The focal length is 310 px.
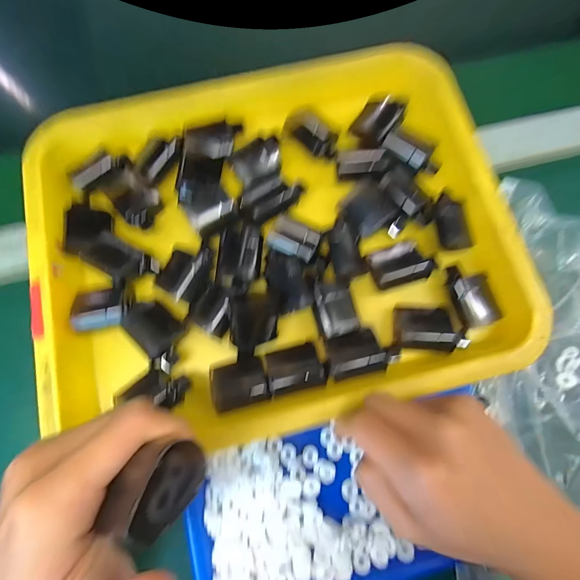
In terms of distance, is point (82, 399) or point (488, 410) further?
point (488, 410)

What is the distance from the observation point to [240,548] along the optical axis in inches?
9.55

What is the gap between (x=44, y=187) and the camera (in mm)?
261

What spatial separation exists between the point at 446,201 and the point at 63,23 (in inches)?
82.43

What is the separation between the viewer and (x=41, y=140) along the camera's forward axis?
0.262 metres

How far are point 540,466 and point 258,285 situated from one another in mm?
281

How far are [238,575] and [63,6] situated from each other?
2228 mm

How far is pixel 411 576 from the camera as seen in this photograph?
0.224m

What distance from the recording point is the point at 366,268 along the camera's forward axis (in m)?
0.262

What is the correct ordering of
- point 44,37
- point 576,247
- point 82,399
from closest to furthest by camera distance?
point 82,399
point 576,247
point 44,37

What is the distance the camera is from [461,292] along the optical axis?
247 mm

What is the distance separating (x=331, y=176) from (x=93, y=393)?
27.3 centimetres

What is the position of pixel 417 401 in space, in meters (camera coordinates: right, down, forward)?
(0.078, 0.068, 0.188)

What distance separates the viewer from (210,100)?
284 mm

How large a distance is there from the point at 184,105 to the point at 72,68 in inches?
77.07

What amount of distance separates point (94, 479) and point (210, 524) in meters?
0.166

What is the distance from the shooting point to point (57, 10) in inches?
57.59

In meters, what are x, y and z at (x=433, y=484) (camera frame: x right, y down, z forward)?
(0.069, 0.093, 0.147)

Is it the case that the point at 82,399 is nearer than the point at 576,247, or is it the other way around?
the point at 82,399

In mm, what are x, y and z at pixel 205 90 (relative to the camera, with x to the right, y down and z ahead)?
(-77, -182, 281)

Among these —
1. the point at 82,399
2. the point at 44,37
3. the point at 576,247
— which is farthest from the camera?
the point at 44,37

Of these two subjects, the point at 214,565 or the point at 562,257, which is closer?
the point at 214,565

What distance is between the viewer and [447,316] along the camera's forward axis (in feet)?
0.813
